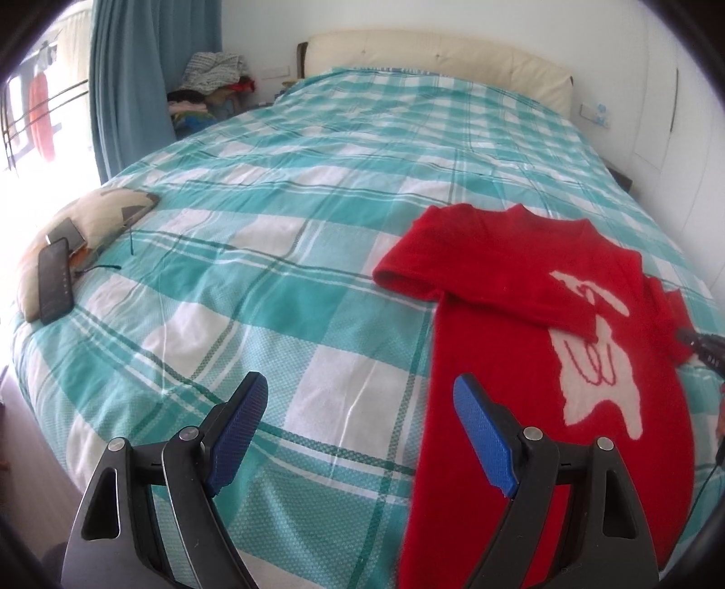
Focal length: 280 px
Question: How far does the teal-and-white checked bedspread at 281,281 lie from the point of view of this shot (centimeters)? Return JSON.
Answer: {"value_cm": 27.3}

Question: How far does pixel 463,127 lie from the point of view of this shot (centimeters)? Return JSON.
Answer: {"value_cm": 84.3}

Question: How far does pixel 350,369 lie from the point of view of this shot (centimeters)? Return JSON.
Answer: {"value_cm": 20.5}

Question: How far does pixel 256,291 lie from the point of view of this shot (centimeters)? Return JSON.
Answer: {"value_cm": 26.4}

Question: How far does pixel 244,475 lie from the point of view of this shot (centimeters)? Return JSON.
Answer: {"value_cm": 13.7}

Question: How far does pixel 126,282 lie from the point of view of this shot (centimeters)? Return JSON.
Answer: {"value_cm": 27.5}

